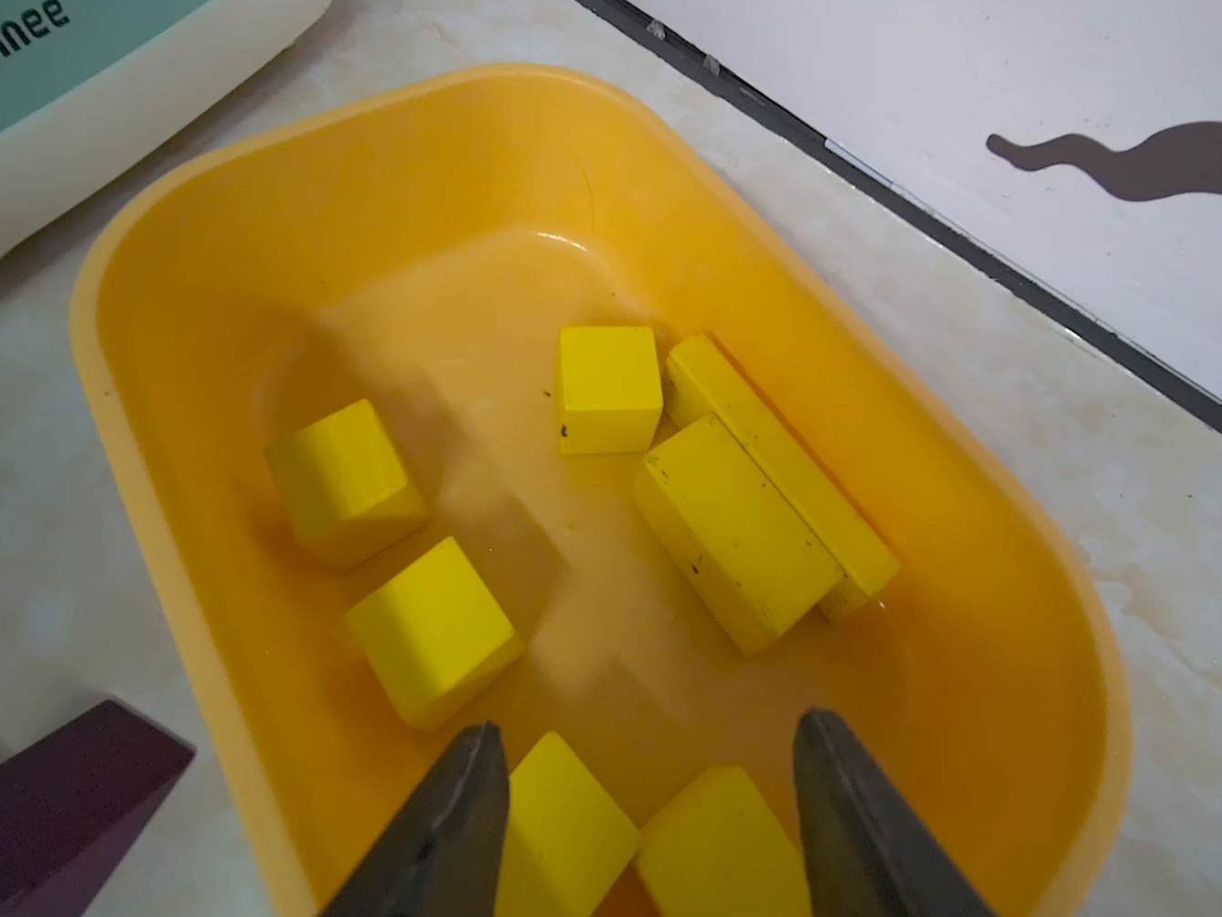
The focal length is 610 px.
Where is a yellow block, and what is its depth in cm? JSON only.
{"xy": [705, 385], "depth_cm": 19.2}
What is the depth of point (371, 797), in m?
0.125
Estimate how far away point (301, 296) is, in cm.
20.7
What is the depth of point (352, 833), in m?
0.113
